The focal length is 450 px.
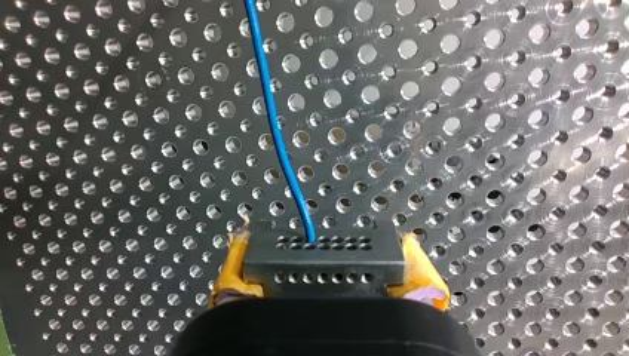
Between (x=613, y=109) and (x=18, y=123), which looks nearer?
(x=613, y=109)

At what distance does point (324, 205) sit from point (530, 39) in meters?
0.133

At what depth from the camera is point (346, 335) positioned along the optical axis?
76 mm

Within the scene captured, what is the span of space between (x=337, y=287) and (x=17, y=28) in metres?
0.257

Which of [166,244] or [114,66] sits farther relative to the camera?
[166,244]

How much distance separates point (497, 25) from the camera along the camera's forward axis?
0.693 feet

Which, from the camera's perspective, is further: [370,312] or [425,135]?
[425,135]

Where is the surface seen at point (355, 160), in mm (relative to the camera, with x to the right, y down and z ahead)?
(21, -16, 244)

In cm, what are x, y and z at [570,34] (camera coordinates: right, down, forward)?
(11.7, -7.2, 20.7)

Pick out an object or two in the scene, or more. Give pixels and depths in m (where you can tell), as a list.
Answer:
- black connector [324,257]: 0.115 m
- blue cable [275,126]

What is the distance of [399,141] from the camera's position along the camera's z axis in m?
0.237

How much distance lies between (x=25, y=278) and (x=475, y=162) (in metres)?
0.309

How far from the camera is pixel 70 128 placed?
0.272 meters

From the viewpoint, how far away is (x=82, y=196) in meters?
0.285

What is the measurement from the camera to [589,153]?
222mm

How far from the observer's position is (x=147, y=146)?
0.265 metres

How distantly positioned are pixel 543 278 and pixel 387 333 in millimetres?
206

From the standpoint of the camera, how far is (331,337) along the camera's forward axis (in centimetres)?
7.6
